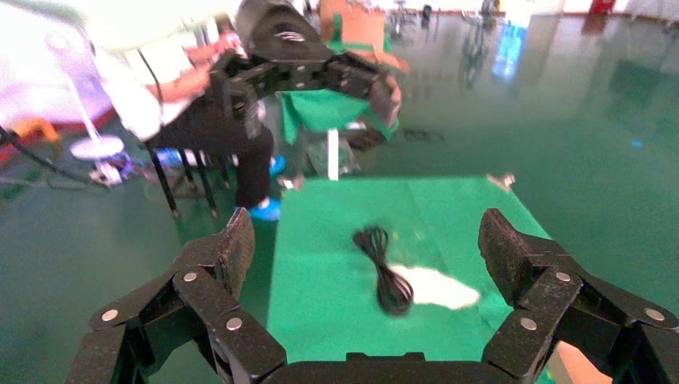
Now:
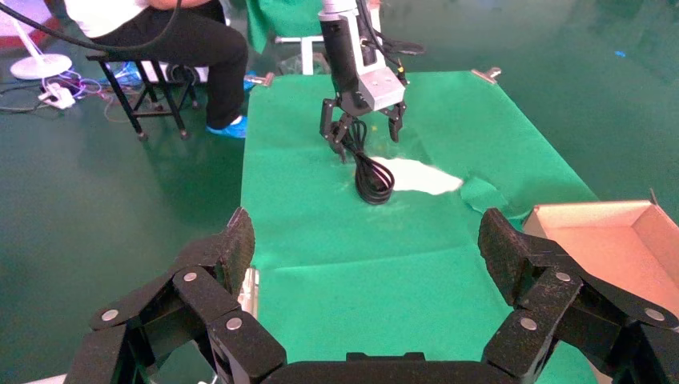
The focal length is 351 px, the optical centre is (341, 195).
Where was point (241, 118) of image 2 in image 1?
[268, 201]
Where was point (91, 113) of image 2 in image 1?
[133, 191]
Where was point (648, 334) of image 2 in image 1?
on the gripper
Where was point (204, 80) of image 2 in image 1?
[236, 163]
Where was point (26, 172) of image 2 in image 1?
[69, 245]
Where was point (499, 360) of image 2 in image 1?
on the gripper
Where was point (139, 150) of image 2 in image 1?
[171, 226]
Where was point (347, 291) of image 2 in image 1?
out of view
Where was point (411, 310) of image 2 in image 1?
out of view
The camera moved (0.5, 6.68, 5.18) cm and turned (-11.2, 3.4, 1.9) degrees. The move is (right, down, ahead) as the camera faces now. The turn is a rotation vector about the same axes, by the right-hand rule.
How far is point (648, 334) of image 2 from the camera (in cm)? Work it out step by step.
Match in image 1: it moves with the camera, so can't triangulate
Depth ≈ 8.0 cm
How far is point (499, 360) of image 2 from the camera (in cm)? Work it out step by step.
Match in image 1: it moves with the camera, so can't triangulate
Depth ≈ 7.2 cm
